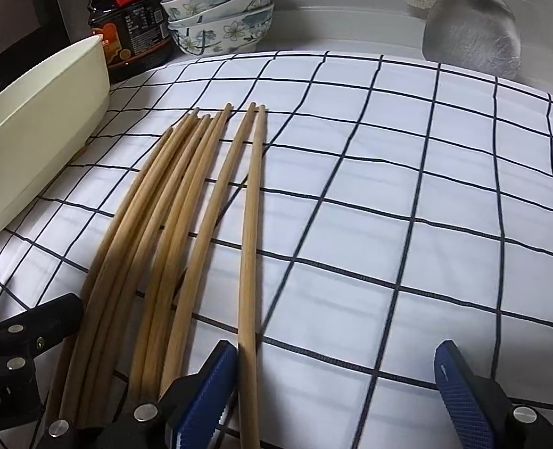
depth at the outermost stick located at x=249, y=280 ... 140 mm.
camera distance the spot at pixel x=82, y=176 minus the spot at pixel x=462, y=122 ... 34 mm.
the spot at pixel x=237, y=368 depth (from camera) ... 114 mm.
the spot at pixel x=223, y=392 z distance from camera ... 99 mm.
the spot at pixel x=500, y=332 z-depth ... 106 mm.
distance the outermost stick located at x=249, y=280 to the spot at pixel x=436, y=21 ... 264 mm.
